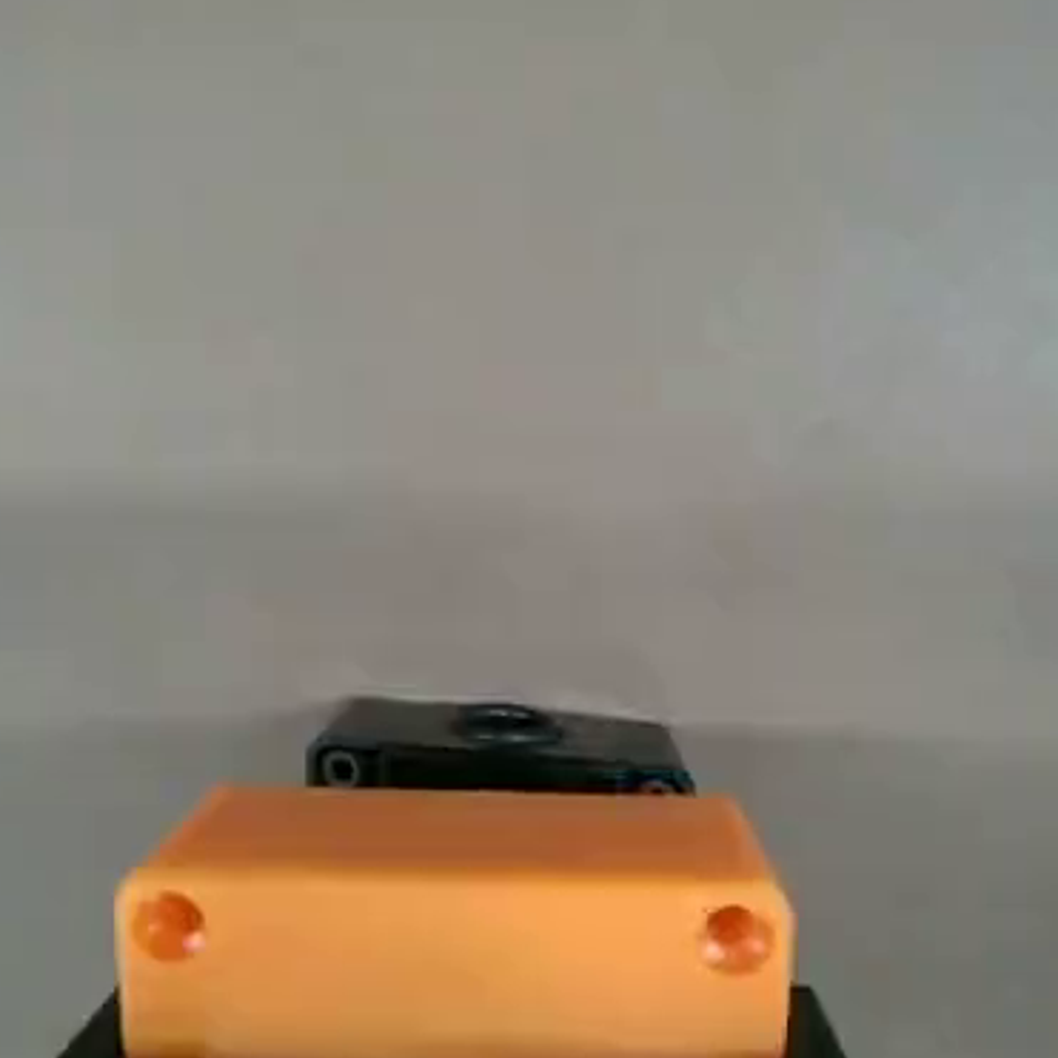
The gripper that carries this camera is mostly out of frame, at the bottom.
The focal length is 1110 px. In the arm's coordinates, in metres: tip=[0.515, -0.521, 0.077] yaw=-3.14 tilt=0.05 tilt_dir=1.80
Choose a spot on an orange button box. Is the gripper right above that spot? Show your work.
Orange button box: at (454, 1056)
Where the gripper would land: (471, 1013)
Gap right in the image ~ 0.000 m
Gap up in the image ~ 0.010 m (measured parallel to the ground, though from here the point appears below the landing spot)
Image right, in the arm's axes = (cos(yaw), sin(yaw)) = (cos(-3.14), sin(-3.14)) = (-1.000, -0.002)
Image up, in the arm's axes = (-sin(yaw), cos(yaw)) = (0.002, -1.000)
Move = gap right * image right + gap up * image up = 0.000 * (-1.000, -0.002) + 0.010 * (0.002, -1.000) = (0.000, -0.010) m
Goal = tip + move = (0.515, -0.521) + (0.000, -0.010) = (0.515, -0.531) m
Length of the move = sqrt(0.000**2 + (-0.010)**2) = 0.010 m
Lined up (within 0.02 m)? 0.010 < 0.02, so yes
